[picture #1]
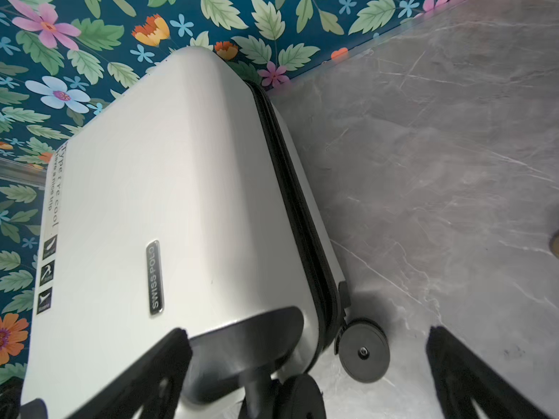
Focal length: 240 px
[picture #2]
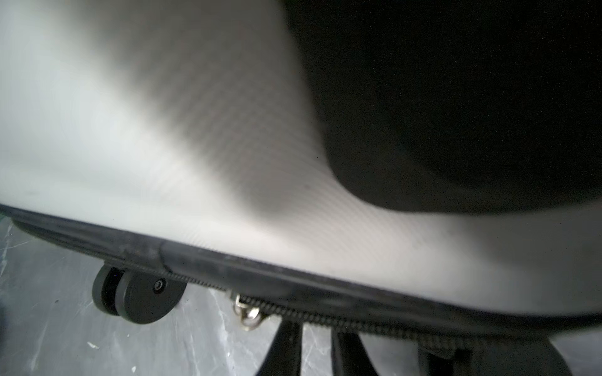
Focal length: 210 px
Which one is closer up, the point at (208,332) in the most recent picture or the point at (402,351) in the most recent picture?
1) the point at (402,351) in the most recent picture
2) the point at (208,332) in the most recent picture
1) the point at (402,351) in the most recent picture

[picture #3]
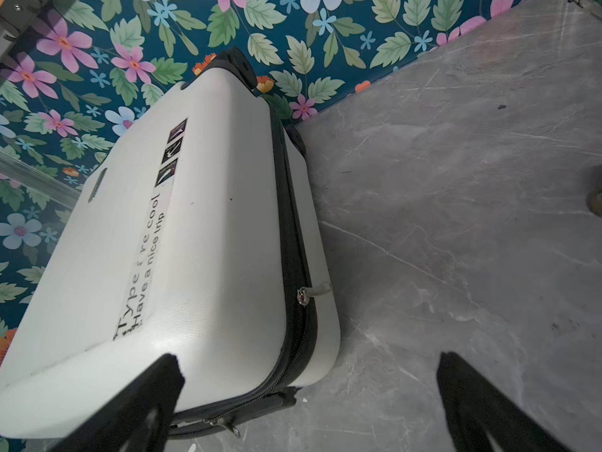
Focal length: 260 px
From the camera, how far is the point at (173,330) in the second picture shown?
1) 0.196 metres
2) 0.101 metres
1) 0.196 metres

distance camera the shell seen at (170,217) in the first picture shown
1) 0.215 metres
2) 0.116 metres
1) 0.215 metres

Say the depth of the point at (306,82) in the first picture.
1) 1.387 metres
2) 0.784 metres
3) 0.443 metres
3) 0.443 metres

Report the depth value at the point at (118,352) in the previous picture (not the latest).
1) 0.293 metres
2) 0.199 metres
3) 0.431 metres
2) 0.199 metres

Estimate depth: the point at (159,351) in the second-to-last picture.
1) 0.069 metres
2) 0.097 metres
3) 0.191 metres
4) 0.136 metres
3) 0.191 metres

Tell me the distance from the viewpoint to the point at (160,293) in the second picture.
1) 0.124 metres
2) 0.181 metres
2) 0.181 metres

